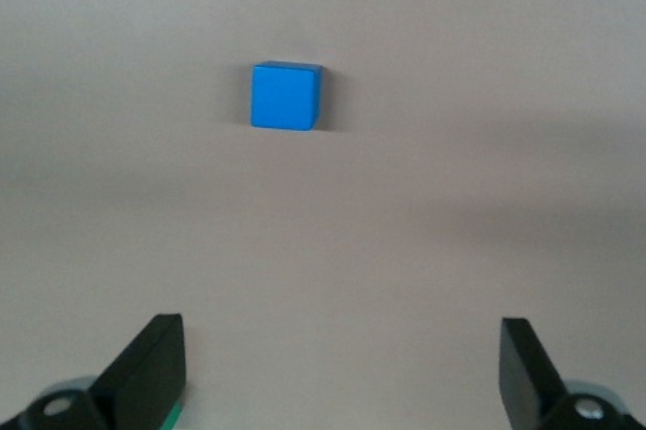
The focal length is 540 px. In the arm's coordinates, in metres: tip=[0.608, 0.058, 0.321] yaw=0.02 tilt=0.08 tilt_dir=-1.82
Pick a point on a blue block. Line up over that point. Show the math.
Blue block: pixel (286, 98)
Where the gripper would land: (375, 134)
Offset right in the picture ≈ -0.068 m
Offset up in the picture ≈ 0.039 m
Picture right, in the arm's axes = (cos(yaw), sin(yaw)) = (cos(0.02), sin(0.02)) = (1.000, 0.020)
Picture up, in the arm's axes = (-sin(yaw), cos(yaw)) = (-0.020, 1.000)
Move = offset right × picture right + offset up × picture up = -0.068 × (1.000, 0.020) + 0.039 × (-0.020, 1.000) = (-0.069, 0.038) m
Goal = tip + move = (0.608, 0.058) + (-0.069, 0.038) = (0.539, 0.096) m
Length of the move = √((-0.069)² + 0.038²) = 0.079 m
Lined up before moving (within 0.02 m)? 0.079 ≥ 0.02, so no
